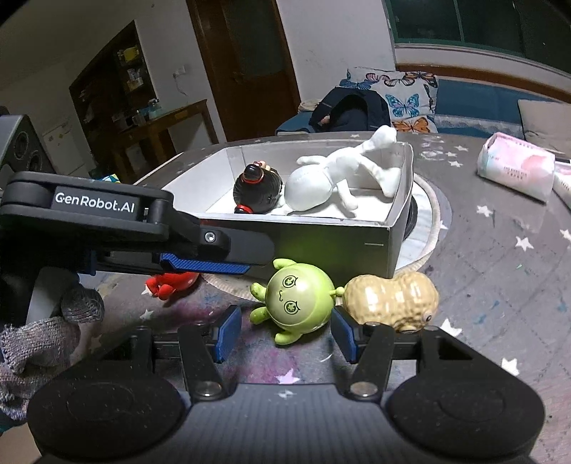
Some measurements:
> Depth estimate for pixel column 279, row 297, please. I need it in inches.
about 5.9 inches
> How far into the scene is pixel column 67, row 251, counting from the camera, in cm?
about 10.2 centimetres
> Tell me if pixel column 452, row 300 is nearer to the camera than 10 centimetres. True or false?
false
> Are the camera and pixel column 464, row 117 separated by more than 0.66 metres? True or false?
true
